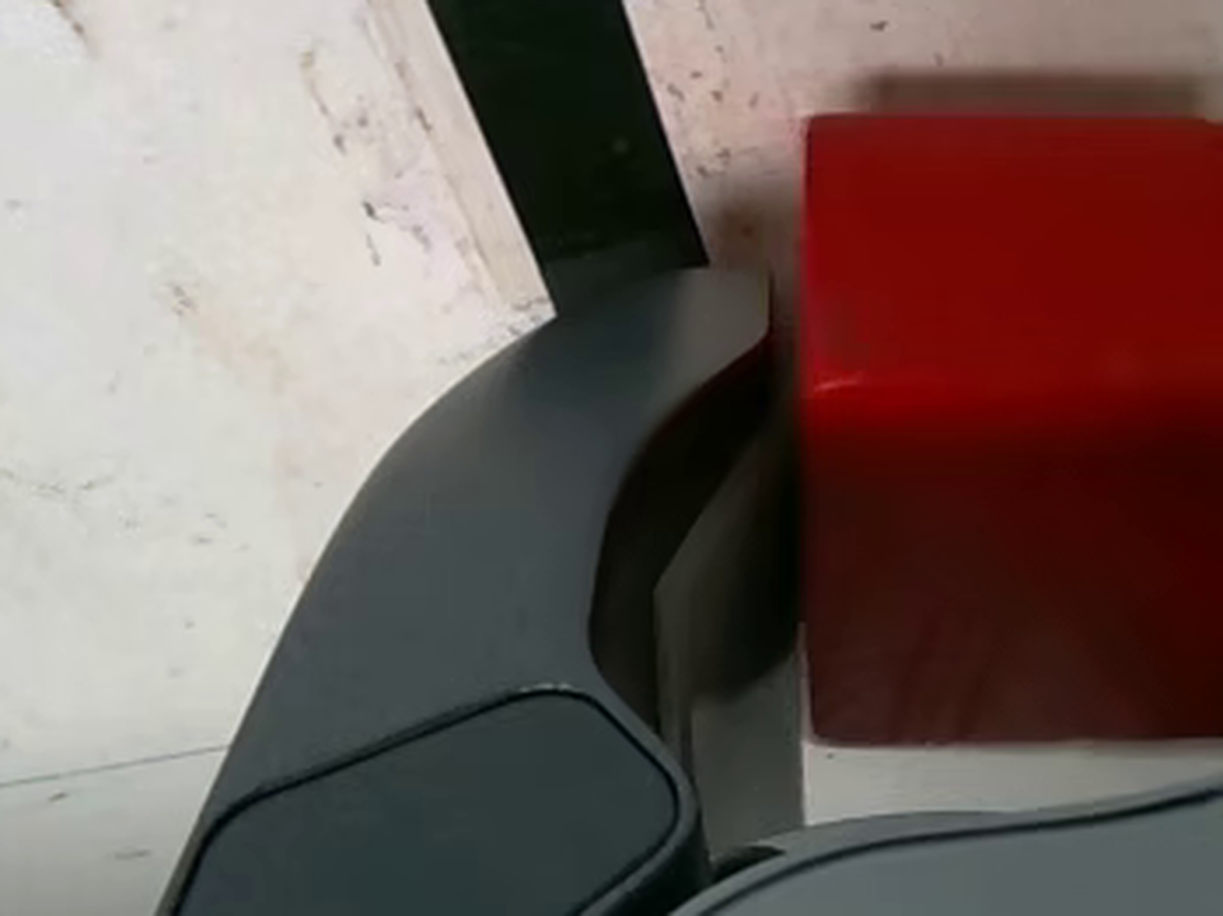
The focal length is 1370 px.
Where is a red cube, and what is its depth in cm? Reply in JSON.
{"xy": [1095, 382], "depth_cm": 9.2}
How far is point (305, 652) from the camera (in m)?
0.08
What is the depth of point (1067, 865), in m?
0.06
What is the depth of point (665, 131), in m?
0.14
